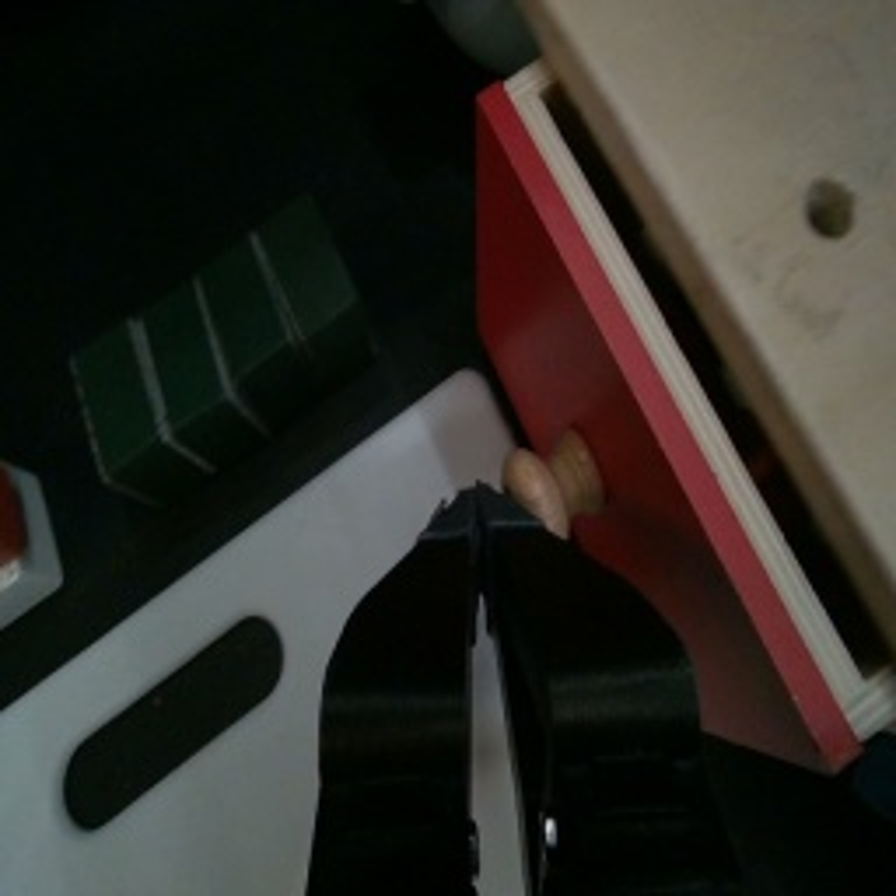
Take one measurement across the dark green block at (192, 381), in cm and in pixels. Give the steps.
True span ≈ 1.9 cm
Edges: (162, 395), (219, 369)
Span in the image = √((219 - 162)² + (395 - 369)²) = 63 px
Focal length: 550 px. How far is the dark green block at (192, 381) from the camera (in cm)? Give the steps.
Distance from the camera = focal length × true span / span in the image = 550 × 1.9 / 63 = 16.6 cm
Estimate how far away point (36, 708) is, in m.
0.191
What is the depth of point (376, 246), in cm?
22.4
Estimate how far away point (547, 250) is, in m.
0.114
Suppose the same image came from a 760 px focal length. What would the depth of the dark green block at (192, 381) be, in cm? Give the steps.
Distance from the camera = focal length × true span / span in the image = 760 × 1.9 / 63 = 22.9 cm
